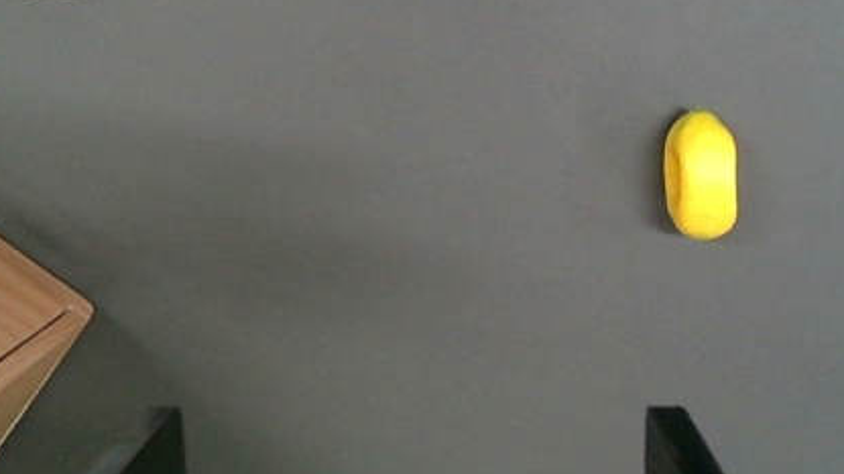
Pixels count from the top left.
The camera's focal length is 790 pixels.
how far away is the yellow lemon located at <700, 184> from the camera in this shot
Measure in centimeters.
48.4 cm
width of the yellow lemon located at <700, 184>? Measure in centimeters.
4.4 cm
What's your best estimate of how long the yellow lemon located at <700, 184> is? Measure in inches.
3.2 in
